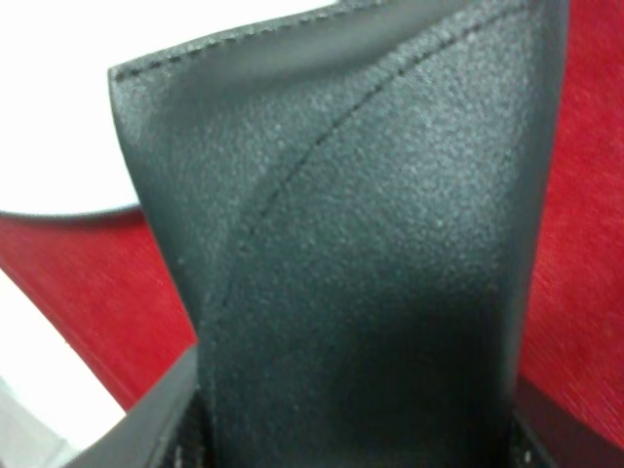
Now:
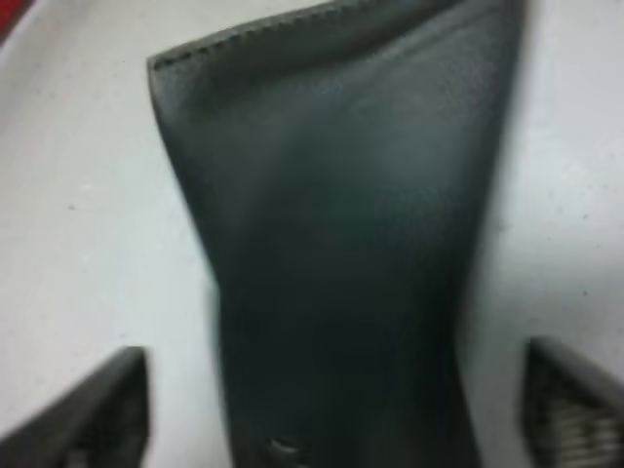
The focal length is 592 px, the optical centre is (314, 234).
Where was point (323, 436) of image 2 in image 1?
out of view
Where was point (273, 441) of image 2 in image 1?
out of view
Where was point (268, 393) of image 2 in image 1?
out of view
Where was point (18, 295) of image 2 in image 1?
out of view
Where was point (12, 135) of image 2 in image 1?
out of view
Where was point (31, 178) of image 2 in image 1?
out of view
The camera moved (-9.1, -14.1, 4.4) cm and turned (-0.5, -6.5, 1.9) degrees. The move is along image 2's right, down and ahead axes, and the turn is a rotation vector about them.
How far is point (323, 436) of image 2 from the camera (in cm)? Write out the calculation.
Match in image 1: out of view, so can't triangulate
Depth ~ 16.1 cm
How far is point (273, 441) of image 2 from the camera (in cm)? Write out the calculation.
Match in image 1: out of view, so can't triangulate
Depth ~ 16.4 cm
